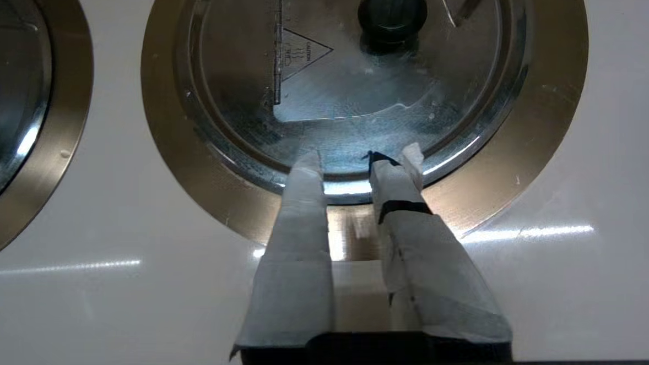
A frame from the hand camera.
Say how far the lid at pixel [350, 88] is from the surface at [166, 16]. In inches, please. Roughly is fine. Answer in JSON.
Answer: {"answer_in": 6}
Is the lid at pixel [350, 88] more distant from the camera than 6 inches? Answer in JSON.
Answer: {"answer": true}
How far from the camera would you say the surface at [166, 16] is, in inches? Roughly is fine. Answer in JSON.
Answer: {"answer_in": 10}
distance camera the surface at [431, 124]
In inches, please. Roughly is fine. Answer in JSON.
Answer: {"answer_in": 9}
The surface at [431, 124] is how far from the surface at [245, 147], in inches? Roughly is fine. Answer in JSON.
Answer: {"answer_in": 5}
How far does the camera sit from the surface at [320, 64], in inches? Roughly is fine. Answer in JSON.
Answer: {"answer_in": 9}
How far are the surface at [279, 132] and the surface at [519, 44] from each other, in inches? Roughly is fine. Answer in JSON.
Answer: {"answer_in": 6}
